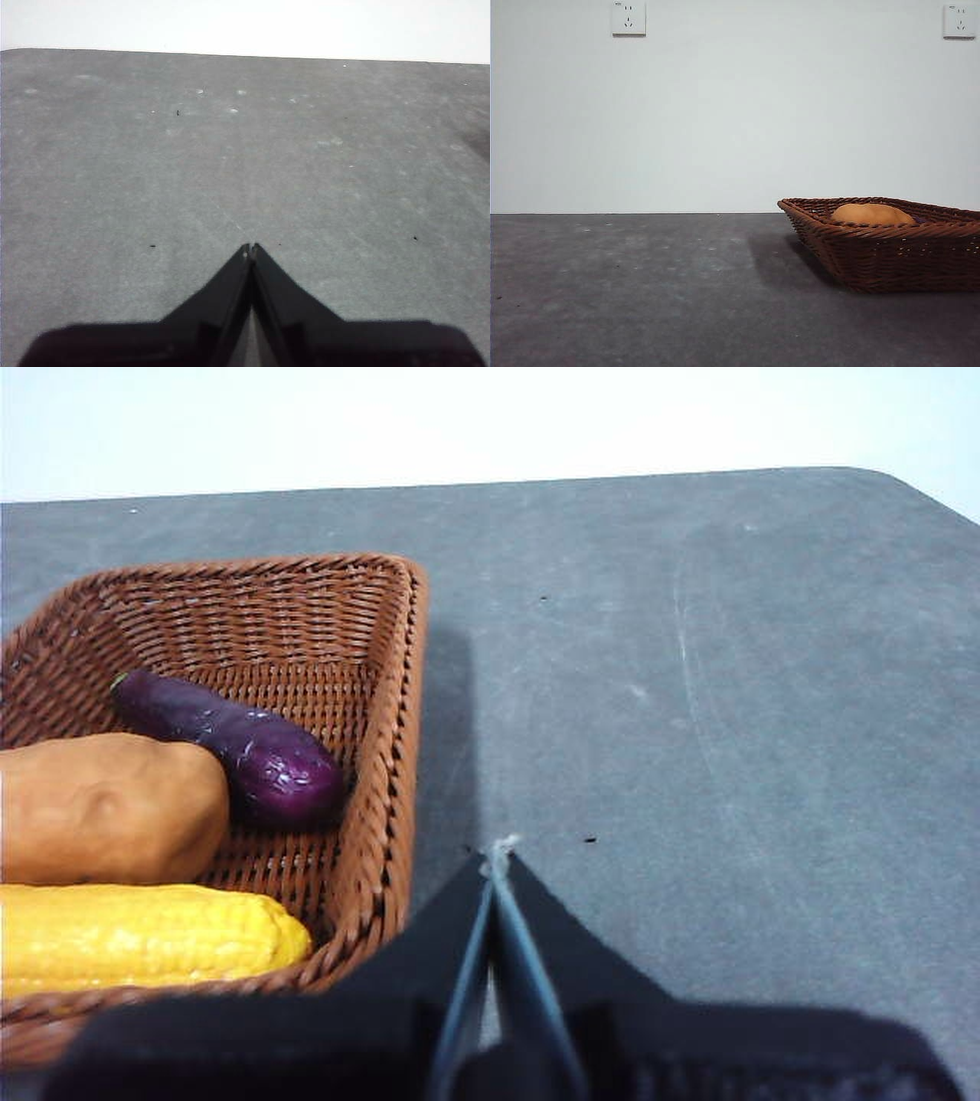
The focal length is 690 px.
The spot at pixel (914, 524) lies at roughly 22.9 inches from the camera.
Measured from the camera, the basket @ (390, 717) is 10.3 inches away.
As the crow flies, the spot at pixel (481, 527) to the orange-tan potato @ (108, 809) is 17.5 inches.
Weighing the yellow corn cob @ (146, 938) against the spot at pixel (686, 545) for camera distance, the nearer is the yellow corn cob @ (146, 938).
The z-distance from the camera to the orange-tan potato @ (108, 809) is 8.7 inches.
From where the picture was taken, the spot at pixel (751, 714) is about 14.4 inches away.
The camera's distance to the spot at pixel (481, 527) comes out to 23.7 inches.
